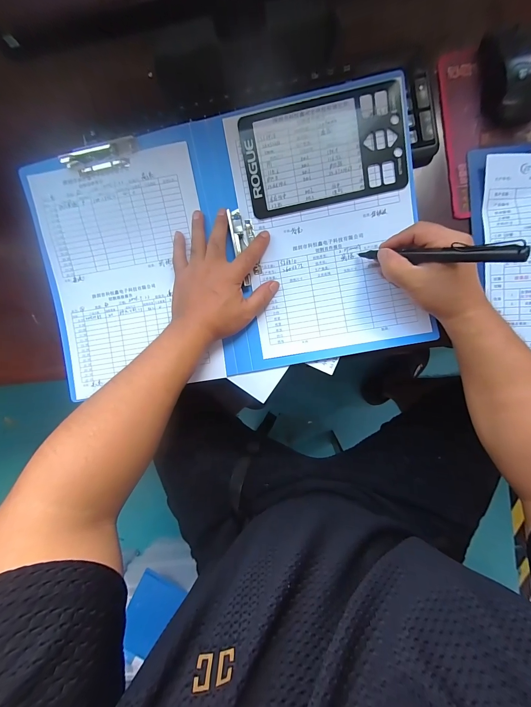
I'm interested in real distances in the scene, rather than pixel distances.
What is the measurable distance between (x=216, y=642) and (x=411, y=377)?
2.861ft

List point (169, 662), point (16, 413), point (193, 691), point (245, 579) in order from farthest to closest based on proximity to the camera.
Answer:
point (16, 413) > point (245, 579) > point (169, 662) > point (193, 691)

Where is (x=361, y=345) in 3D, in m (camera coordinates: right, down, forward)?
(0.122, -0.010, 0.359)

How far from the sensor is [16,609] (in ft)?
0.521

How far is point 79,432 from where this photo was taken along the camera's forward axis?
22.5cm

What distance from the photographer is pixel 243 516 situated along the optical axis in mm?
424

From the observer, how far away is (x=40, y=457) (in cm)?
21.8

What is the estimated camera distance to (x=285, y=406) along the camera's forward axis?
998 millimetres

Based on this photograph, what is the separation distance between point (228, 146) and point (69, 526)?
416 mm

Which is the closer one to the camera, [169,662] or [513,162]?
[169,662]

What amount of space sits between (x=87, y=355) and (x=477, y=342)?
1.546 ft

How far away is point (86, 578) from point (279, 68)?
54.1 cm

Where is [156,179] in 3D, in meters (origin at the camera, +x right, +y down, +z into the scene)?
(-0.137, -0.219, 0.356)

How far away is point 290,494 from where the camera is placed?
1.444 feet

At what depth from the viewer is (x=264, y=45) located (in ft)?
1.164

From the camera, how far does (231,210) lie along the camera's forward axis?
36.2cm

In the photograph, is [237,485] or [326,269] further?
[237,485]

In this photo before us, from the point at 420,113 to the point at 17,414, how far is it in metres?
1.504

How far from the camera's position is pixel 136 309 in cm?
38.3

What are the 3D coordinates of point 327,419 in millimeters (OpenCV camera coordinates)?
(213, 229, 979)

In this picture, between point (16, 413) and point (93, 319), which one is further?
point (16, 413)

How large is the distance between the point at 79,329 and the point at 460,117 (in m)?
0.560

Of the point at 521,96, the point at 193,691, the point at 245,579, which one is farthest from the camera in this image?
the point at 521,96
